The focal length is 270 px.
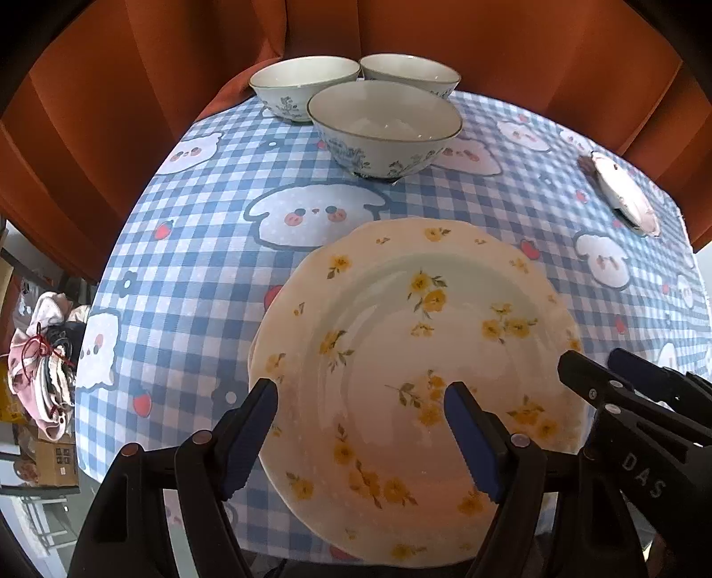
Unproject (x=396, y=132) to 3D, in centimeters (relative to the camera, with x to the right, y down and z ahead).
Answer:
(3.4, -16.3, 20.9)

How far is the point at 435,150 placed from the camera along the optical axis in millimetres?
169

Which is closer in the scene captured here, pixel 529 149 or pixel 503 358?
pixel 503 358

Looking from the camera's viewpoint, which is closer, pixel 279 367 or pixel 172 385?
pixel 279 367

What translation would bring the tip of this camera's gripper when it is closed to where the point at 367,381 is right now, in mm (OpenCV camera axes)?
(5, 5, 23)

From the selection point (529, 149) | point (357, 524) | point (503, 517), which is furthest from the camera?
point (529, 149)

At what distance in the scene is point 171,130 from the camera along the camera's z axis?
316mm

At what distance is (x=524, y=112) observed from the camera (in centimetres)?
32.2

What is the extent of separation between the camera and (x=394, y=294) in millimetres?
163

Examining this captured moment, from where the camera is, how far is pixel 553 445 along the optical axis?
0.118 m

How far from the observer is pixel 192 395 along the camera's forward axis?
0.160 meters

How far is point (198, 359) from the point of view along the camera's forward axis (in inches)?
6.65

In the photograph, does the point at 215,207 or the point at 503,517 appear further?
the point at 215,207

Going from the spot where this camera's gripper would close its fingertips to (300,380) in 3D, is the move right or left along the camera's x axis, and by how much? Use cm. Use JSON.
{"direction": "left", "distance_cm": 2.9}

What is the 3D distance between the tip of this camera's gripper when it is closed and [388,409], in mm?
33

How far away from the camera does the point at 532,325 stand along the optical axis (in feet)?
0.495

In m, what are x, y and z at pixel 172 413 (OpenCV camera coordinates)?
(-0.134, 0.074, 0.154)

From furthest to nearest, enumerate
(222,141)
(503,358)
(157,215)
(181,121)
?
1. (181,121)
2. (222,141)
3. (157,215)
4. (503,358)

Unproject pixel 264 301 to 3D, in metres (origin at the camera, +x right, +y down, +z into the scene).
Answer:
(-0.067, -0.007, 0.186)

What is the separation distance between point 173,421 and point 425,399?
17.4 centimetres

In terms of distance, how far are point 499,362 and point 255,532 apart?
197mm

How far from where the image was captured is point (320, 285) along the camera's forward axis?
14.5cm

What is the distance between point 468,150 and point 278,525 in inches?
15.57

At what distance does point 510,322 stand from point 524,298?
18 mm

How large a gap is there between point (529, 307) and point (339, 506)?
15.8cm

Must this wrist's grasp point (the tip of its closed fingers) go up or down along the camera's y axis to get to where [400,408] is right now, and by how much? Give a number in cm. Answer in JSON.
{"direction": "down", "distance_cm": 2.1}

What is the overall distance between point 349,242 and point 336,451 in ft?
0.381
